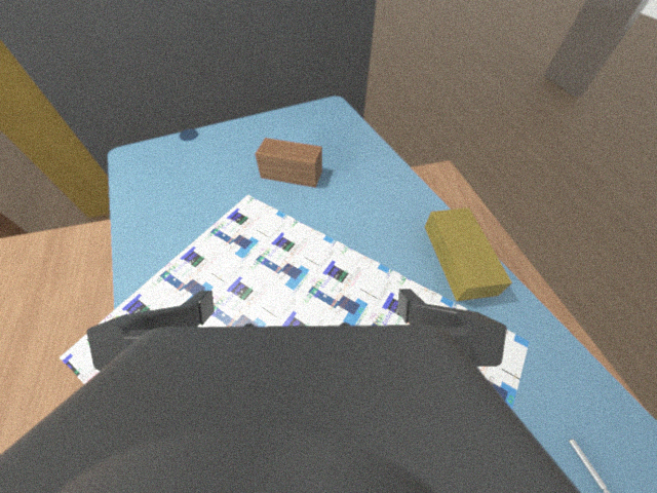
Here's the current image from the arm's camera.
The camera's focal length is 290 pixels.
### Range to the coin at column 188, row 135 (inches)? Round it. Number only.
15

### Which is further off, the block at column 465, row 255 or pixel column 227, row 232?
pixel column 227, row 232

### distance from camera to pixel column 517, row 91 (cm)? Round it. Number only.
224

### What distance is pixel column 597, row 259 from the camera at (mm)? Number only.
1337

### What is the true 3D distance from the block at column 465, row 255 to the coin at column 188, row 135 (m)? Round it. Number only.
0.37

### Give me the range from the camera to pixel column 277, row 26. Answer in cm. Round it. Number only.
48

